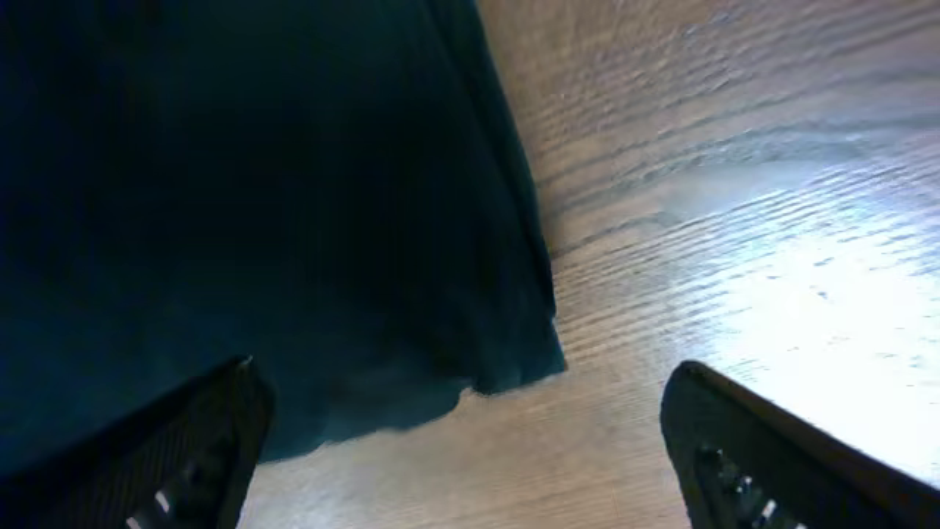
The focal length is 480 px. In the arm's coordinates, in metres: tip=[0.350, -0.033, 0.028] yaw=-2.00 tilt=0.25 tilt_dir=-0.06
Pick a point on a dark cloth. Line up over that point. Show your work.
Dark cloth: pixel (269, 191)
Spot straight below the gripper: (479, 357)
Gap right in the image ~ -0.057 m
Gap up in the image ~ 0.046 m
Image right, in the arm's axes = (cos(yaw), sin(yaw)) = (cos(-2.00), sin(-2.00)) = (-0.416, -0.909)
Image up, in the arm's axes = (-sin(yaw), cos(yaw)) = (0.909, -0.416)
Move = gap right * image right + gap up * image up = -0.057 * (-0.416, -0.909) + 0.046 * (0.909, -0.416) = (0.066, 0.033) m
Goal = tip + move = (0.350, -0.033) + (0.066, 0.033) = (0.416, 0.000) m
Length of the move = sqrt(0.066**2 + 0.033**2) = 0.074 m
Lined up already (within 0.02 m)? 0.074 >= 0.02, so no
